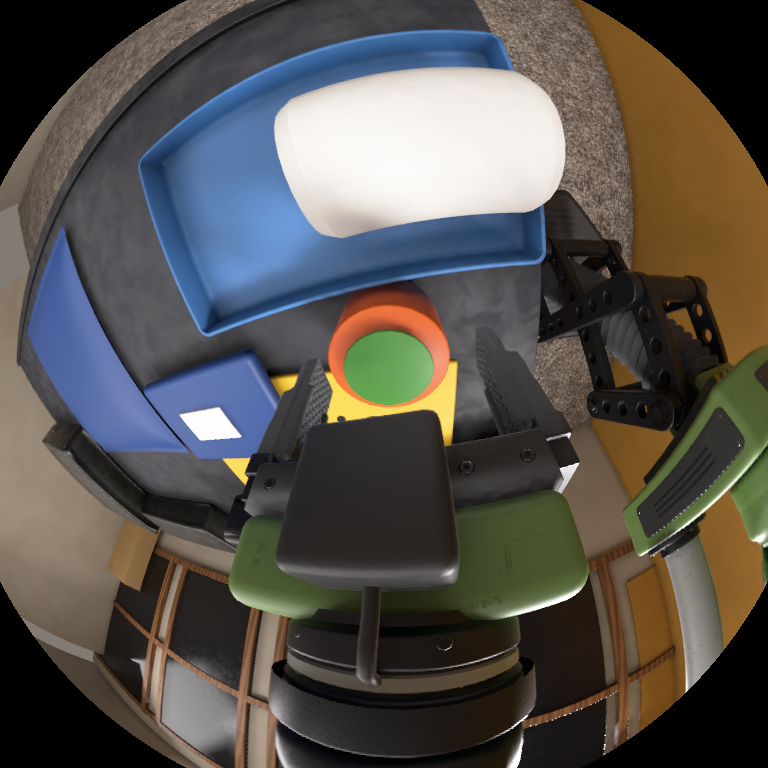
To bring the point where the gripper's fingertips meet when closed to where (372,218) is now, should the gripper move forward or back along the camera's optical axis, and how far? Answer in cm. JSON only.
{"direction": "back", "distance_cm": 3.1}

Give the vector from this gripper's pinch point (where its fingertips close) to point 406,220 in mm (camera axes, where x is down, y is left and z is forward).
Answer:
(-86, -4, -21)

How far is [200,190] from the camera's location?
0.529 ft

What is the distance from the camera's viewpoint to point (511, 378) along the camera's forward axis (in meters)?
0.10

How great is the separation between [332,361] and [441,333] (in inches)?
3.38

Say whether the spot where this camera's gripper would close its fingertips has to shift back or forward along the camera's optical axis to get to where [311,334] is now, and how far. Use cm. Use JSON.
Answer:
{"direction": "forward", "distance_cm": 11.9}

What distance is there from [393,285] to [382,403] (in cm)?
10.0

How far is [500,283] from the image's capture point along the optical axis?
23.2 cm

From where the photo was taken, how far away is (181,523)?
1.808ft

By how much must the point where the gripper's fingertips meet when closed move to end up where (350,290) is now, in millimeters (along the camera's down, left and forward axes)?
(-62, 36, 43)

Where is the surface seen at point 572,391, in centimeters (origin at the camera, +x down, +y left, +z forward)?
(4.4, -111.3, 125.9)

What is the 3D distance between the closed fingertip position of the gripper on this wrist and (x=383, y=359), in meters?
0.03

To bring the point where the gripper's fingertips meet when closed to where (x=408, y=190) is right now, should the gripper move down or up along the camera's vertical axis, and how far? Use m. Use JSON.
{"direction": "up", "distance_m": 0.084}

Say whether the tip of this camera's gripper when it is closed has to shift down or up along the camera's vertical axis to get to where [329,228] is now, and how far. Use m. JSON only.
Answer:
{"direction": "up", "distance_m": 0.076}

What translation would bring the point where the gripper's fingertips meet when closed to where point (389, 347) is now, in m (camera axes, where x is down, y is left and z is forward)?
(-0.011, 0.005, 0.020)

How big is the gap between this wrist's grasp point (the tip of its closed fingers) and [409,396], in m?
0.05

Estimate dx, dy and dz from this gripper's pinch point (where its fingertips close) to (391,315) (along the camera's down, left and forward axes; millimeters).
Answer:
(-33, 4, 17)

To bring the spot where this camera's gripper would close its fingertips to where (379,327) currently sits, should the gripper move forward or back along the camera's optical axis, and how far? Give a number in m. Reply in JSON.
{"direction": "forward", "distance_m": 0.020}

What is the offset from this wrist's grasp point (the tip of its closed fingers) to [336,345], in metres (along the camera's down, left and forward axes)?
(-0.015, 0.045, 0.033)

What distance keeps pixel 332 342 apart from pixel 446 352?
0.283 feet
